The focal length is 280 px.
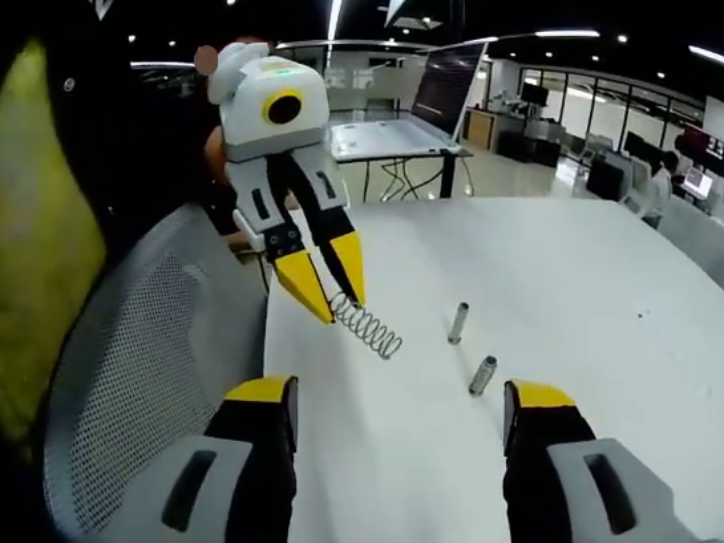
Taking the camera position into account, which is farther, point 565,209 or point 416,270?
point 565,209

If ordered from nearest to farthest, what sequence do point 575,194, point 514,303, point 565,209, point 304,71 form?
point 304,71, point 514,303, point 565,209, point 575,194

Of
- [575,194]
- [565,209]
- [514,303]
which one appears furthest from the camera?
[575,194]

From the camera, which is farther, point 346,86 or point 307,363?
point 346,86

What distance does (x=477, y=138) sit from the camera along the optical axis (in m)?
4.38

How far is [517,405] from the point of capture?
8.1 cm

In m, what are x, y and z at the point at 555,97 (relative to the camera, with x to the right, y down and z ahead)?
(3.907, -3.624, 3.958)

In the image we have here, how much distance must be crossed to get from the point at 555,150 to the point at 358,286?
5.38m

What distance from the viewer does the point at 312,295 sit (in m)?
0.17

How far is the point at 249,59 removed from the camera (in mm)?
141

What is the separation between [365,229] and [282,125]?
1.259 ft

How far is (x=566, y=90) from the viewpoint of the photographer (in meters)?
3.69

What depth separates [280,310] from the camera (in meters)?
0.37

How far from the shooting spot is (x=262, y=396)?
0.09 m

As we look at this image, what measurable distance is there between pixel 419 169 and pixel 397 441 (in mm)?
3095

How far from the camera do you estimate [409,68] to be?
4.45m

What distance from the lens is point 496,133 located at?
159.03 inches

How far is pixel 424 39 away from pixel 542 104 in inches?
108.67

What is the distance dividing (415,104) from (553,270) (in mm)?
599

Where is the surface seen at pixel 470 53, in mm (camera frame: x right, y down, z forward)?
(206, -442, 411)

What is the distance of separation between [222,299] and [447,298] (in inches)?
11.70

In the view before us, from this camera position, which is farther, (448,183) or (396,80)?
(396,80)

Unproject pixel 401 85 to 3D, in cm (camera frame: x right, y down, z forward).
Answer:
(69.2, -366.8, 465.0)
